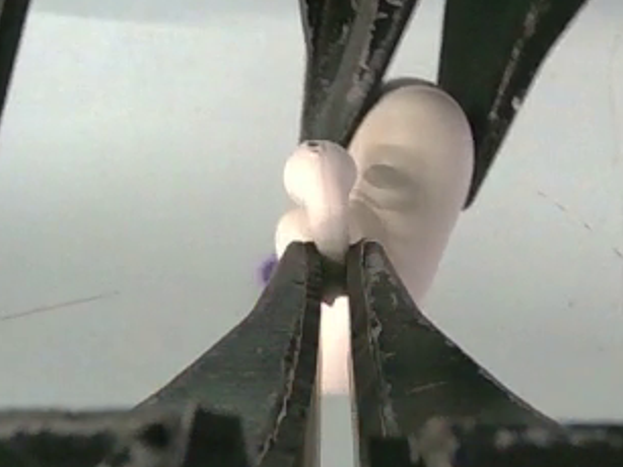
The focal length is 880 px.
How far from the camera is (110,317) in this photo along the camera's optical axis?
0.41 m

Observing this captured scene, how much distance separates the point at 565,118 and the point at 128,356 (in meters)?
0.24

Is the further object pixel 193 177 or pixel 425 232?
pixel 193 177

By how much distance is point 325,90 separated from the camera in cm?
17.1

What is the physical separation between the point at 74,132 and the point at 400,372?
367mm

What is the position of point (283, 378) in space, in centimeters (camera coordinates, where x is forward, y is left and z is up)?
(8.9, 0.3, -1.4)

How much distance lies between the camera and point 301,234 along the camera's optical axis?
14.8cm

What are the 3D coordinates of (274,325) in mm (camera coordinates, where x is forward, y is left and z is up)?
(105, 4, -11)

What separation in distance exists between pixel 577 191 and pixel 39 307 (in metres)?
0.26

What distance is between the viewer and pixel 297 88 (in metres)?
0.44

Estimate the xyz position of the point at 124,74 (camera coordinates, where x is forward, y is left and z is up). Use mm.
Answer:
(438, 94, 81)

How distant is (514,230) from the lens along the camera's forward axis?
0.42 m

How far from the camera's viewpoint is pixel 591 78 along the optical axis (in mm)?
443

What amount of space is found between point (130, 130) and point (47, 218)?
5.7 cm

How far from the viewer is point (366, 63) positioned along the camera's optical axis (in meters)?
0.16

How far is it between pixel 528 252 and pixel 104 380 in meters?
0.21

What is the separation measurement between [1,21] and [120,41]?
68 mm

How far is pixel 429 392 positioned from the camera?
0.277 ft

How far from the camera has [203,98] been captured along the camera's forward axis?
435 mm
